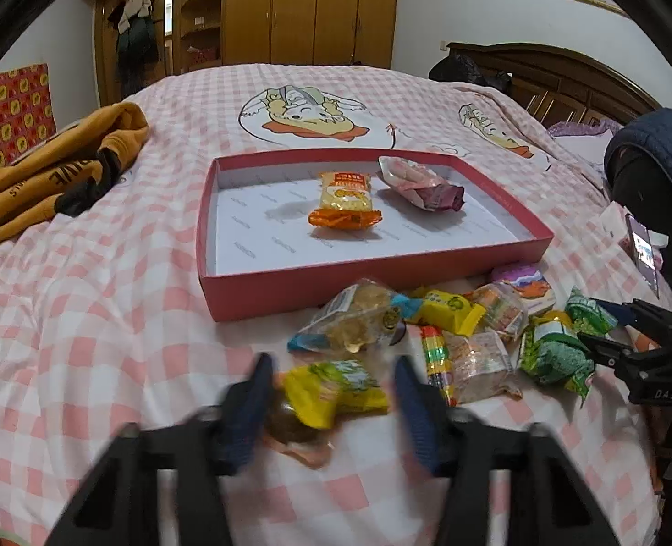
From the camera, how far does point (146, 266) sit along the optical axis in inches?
6.11

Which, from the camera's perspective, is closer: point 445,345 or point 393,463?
point 393,463

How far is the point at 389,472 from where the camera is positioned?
0.095 meters

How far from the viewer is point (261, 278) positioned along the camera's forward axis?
126 mm

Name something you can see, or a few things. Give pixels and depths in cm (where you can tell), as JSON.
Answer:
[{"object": "clear cracker pack", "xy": [478, 359]}, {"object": "red shallow box", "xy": [270, 290], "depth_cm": 13.4}, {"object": "yellow snack packet", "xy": [334, 392], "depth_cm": 10.3}, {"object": "maroon drink pouch", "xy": [419, 183], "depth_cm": 21.9}, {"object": "orange biscuit pack", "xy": [347, 201], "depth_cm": 20.2}, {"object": "pink checked bedspread", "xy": [113, 341], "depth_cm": 11.6}]

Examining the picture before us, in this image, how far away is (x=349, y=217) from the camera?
19.7cm

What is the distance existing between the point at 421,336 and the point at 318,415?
0.080m

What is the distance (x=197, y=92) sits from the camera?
47.5cm

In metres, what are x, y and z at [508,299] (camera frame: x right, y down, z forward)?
(0.105, 0.015, 0.147)

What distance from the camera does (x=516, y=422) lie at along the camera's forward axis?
4.39 inches

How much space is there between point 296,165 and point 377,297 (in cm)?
19.4

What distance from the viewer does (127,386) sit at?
0.100 meters

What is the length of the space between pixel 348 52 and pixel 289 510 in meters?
3.012

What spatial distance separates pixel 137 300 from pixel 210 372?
76 mm

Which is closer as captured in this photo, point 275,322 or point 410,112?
point 275,322

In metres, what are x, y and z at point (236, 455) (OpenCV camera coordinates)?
(-0.028, 0.051, 0.063)

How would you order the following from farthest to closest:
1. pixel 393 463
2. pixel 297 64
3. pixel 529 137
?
pixel 297 64 > pixel 529 137 > pixel 393 463

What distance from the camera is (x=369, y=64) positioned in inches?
88.24
